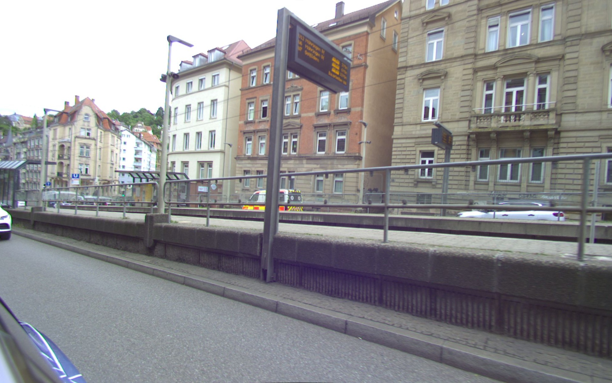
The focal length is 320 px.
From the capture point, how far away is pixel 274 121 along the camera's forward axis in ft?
15.5

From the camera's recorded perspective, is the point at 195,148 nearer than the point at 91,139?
Yes

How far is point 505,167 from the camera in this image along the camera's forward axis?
1942 centimetres

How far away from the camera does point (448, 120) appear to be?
818 inches

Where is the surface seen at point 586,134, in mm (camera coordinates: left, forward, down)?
(-14949, 16686, -2823)

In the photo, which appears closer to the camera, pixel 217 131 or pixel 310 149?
pixel 310 149

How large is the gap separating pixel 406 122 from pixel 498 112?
18.4 feet

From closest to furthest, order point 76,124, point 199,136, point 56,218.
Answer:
1. point 56,218
2. point 199,136
3. point 76,124

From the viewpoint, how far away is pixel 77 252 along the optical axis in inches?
324

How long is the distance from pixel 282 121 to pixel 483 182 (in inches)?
740

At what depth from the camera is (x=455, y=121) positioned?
812 inches

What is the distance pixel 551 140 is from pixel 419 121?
24.4 ft

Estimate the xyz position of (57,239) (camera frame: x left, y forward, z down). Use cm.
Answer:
(760, 992, 150)

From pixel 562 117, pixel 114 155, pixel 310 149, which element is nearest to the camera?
pixel 562 117

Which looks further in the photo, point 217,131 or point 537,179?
point 217,131

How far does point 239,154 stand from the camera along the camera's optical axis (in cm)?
3340

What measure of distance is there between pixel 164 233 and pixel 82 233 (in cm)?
482

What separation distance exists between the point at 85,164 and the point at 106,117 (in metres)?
13.2

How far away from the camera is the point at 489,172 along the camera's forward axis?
1976 centimetres

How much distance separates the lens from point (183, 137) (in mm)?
40149

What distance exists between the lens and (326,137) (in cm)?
2675

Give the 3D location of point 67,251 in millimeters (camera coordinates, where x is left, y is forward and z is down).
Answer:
(6371, 8646, 1597)

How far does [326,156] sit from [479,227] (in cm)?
1740
